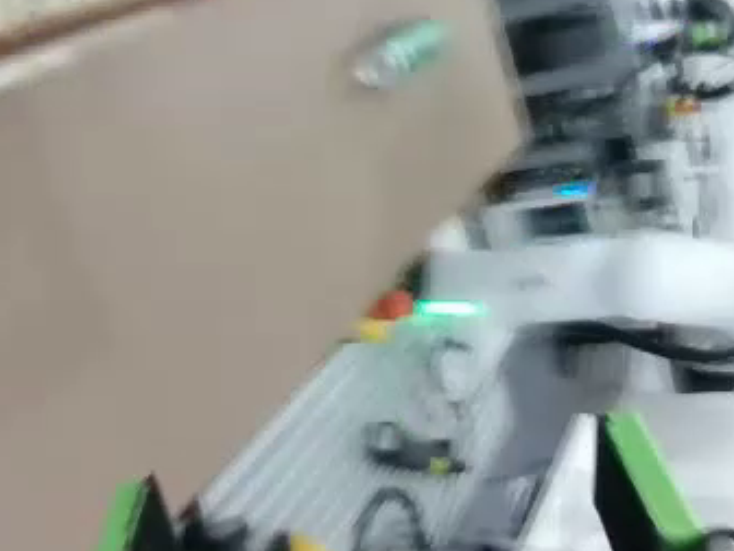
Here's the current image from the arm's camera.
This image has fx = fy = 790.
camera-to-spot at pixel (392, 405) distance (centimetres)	109.9
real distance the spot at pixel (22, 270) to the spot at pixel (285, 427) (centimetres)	47.8
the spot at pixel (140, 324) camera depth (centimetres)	57.0
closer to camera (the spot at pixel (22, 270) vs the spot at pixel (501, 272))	spot at pixel (22, 270)
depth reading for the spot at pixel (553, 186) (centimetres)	313.0
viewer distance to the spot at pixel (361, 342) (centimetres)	104.2
